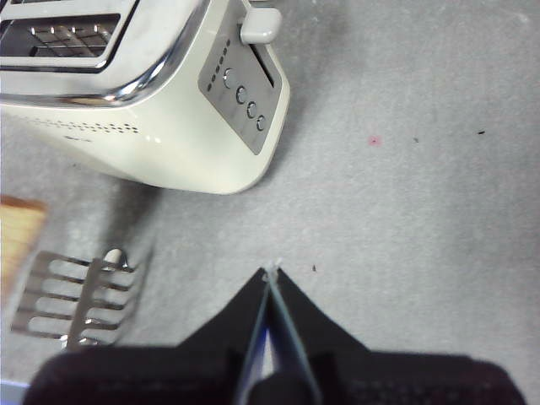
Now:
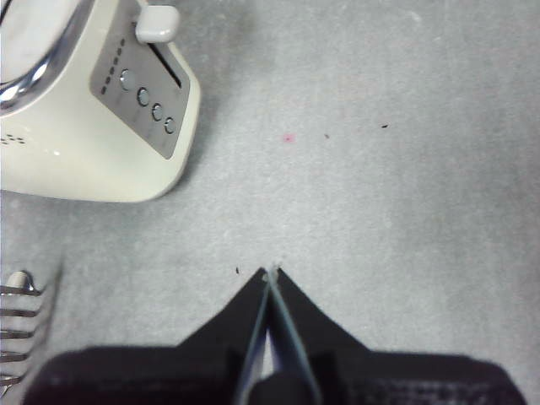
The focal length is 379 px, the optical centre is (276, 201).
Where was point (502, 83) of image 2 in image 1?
out of view
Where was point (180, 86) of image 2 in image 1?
[273, 86]
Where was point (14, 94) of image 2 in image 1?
[134, 88]
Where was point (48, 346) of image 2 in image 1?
[136, 319]
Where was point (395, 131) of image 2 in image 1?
[492, 138]
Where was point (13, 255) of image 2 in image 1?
[112, 234]
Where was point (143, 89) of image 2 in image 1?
[241, 88]
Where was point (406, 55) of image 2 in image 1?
[510, 58]
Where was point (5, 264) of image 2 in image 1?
[104, 241]
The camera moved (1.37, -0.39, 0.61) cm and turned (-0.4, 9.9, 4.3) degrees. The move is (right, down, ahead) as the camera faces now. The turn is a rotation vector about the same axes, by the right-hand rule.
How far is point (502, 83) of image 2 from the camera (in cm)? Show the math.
Same point in image 1: out of view, so can't triangulate
Depth by eye ≈ 33.5 cm
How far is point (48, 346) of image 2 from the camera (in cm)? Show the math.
Same point in image 1: (136, 319)
Lens distortion: small
Without the rotation = (136, 319) rotated by (0.4, -9.9, -4.3) degrees = (66, 339)
Disparity in x = 66 - 48 = 18 px
Pixels from centre = 66 - 276 = -210 px
Depth = (focal length * move right - pixels from centre * move ahead) / disparity = (379 * 1.37 - (-210) * 0.61) / 18 = (519.23 - (-128.1)) / 18 = 647.33 / 18 = 36.0 cm
